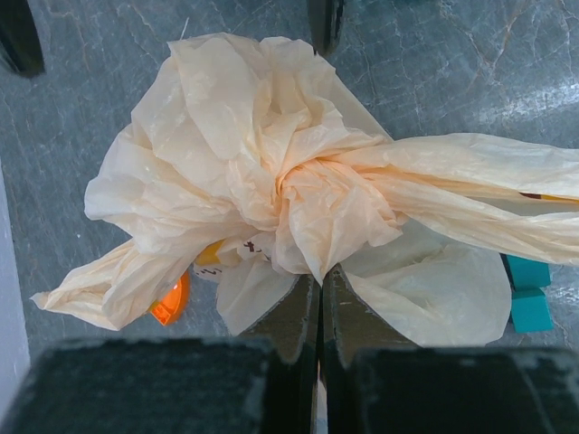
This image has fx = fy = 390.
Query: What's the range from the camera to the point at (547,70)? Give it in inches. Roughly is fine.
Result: 11 inches
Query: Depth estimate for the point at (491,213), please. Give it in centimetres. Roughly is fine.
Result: 11 centimetres
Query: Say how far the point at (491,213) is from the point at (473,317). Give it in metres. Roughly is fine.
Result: 0.08 metres
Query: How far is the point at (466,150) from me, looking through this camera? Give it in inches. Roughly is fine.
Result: 5 inches
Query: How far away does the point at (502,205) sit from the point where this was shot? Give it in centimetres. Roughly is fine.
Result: 12 centimetres
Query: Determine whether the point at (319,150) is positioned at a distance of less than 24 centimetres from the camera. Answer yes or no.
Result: Yes
